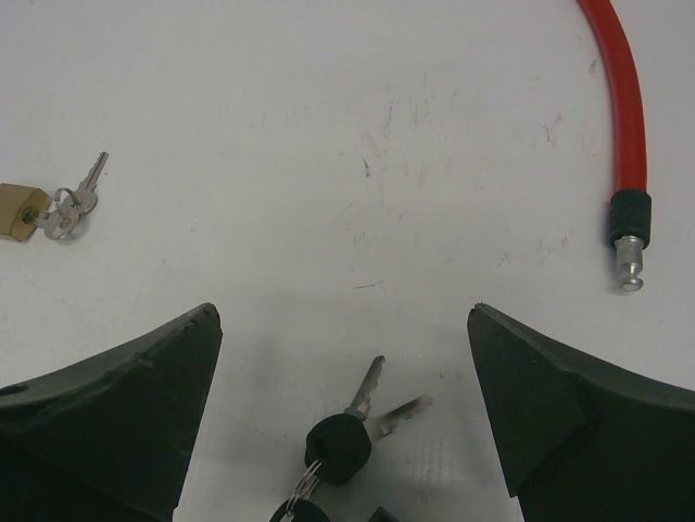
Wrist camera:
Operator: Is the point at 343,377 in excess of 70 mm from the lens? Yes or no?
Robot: Yes.
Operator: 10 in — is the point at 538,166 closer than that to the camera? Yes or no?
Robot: Yes.
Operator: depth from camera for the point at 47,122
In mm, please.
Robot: Maybe 263 mm.
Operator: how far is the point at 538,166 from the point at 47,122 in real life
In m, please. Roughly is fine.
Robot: 0.29 m or so.
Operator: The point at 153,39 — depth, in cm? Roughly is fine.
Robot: I'd estimate 29 cm.
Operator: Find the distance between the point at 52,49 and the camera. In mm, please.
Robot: 293 mm.
